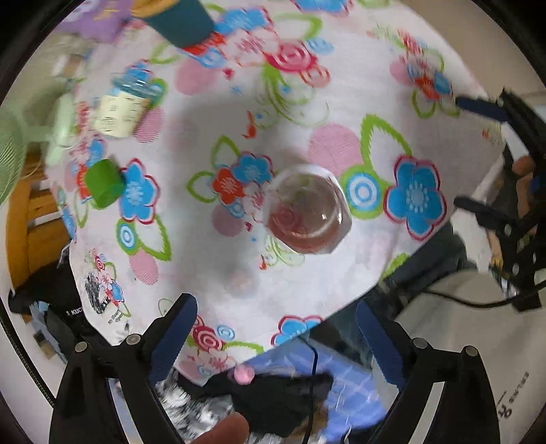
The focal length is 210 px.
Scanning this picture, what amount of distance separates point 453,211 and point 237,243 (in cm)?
26.6

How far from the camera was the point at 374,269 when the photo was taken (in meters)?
0.219

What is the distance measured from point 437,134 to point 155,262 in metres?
0.396

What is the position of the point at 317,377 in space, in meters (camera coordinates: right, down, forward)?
(0.166, 0.538, 0.674)

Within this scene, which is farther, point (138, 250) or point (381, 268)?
point (138, 250)

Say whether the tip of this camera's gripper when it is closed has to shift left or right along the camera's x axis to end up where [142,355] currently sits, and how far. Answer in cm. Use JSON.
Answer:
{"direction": "left", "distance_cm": 5.2}

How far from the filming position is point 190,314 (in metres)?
0.104

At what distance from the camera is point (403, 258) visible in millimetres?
210

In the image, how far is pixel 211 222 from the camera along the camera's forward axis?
0.752 ft

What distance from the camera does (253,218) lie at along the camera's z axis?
222 millimetres

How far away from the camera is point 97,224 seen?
0.259 meters

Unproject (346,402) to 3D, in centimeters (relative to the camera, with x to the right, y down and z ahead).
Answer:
(33.7, 76.6, 72.1)

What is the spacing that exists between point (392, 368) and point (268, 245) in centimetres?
17.8

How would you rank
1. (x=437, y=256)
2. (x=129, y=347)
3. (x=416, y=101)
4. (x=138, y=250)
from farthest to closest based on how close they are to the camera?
(x=437, y=256) > (x=138, y=250) > (x=416, y=101) > (x=129, y=347)

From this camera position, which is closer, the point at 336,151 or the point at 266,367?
the point at 336,151

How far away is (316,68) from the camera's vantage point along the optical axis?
6.56 inches

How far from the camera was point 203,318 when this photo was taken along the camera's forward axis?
0.269m

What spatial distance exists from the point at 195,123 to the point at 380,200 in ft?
0.723

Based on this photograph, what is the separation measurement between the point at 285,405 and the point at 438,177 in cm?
82.2

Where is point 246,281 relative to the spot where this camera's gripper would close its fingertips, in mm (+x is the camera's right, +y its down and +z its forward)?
(-33, 15, 113)

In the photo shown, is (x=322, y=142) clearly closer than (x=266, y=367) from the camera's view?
Yes

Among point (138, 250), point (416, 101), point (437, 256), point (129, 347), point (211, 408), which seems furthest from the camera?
point (211, 408)

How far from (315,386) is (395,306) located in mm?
523

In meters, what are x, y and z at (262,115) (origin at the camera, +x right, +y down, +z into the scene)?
(-0.013, -0.127, 0.190)

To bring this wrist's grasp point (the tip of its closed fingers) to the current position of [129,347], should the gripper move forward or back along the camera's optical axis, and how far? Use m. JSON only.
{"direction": "back", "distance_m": 0.069}

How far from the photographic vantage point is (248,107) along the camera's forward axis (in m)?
0.189

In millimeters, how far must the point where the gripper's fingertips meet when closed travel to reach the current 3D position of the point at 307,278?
108
